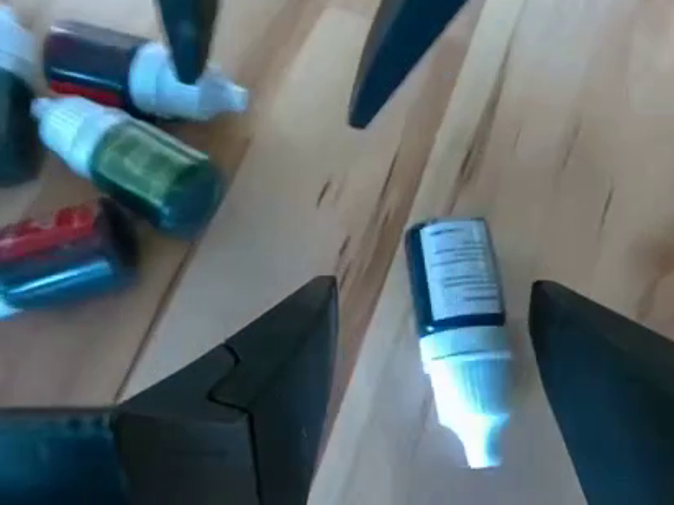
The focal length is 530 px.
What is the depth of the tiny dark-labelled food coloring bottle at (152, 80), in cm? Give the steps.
Actual span ≈ 5.2 cm
Edge pixels: (42, 47), (244, 109)
Apparent span = √((244 - 42)² + (109 - 47)²) = 211 px
Distance from the camera = focal length × actual span / apparent span = 530 × 5.2 / 211 = 13.1 cm
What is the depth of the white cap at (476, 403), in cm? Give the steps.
Actual span ≈ 2.7 cm
Edge pixels: (460, 329), (491, 467)
Apparent span = √((491 - 460)² + (467 - 329)²) = 141 px
Distance from the camera = focal length × actual span / apparent span = 530 × 2.7 / 141 = 10.1 cm
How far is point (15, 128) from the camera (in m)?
0.124
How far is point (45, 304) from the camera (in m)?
0.110
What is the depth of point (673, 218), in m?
0.132
